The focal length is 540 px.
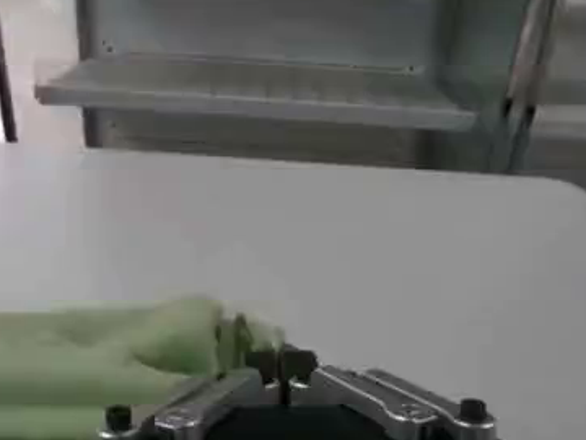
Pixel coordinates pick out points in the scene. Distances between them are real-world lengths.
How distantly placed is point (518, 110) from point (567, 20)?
513 mm

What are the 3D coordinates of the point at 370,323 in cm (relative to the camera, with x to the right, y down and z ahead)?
(4.7, 6.4, 33.3)

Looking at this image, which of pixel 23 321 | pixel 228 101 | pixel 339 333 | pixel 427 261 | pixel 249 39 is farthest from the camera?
pixel 249 39

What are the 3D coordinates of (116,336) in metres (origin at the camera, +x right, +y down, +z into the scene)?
(-0.092, 0.060, 0.272)

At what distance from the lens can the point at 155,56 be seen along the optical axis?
1410 mm

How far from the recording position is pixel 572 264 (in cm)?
42.8

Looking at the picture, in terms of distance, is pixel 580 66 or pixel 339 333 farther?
pixel 580 66

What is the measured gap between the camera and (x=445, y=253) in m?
0.43

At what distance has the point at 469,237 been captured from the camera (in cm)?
45.8

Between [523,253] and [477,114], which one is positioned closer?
[523,253]

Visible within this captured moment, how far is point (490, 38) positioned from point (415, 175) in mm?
687

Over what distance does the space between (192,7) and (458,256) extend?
1.17 meters

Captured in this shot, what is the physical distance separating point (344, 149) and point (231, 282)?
1172 millimetres

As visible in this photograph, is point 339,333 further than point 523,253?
No

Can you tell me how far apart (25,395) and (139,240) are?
0.19 metres

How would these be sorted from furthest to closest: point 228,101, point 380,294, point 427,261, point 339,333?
1. point 228,101
2. point 427,261
3. point 380,294
4. point 339,333

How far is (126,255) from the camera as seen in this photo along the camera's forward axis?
0.38 m

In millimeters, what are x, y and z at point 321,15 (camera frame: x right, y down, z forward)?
(69, -511, 1380)

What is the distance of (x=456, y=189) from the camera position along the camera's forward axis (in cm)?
55.6

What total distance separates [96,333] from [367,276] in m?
0.19

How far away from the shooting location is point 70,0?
1514 millimetres

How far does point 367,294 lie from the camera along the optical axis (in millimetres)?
364

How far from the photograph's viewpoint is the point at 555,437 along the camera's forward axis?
0.26 m
